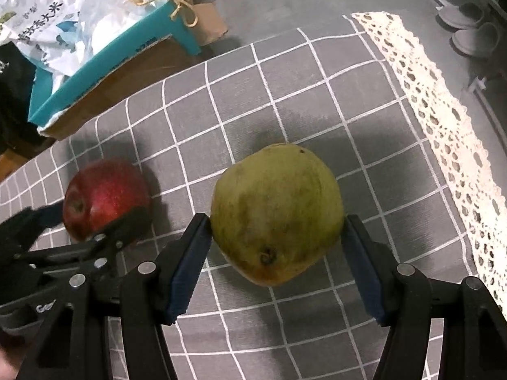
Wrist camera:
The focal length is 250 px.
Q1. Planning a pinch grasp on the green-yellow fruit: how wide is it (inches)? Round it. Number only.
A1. 2

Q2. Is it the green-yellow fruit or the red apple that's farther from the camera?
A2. red apple

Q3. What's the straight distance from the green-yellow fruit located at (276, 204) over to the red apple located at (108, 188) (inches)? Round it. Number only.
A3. 4

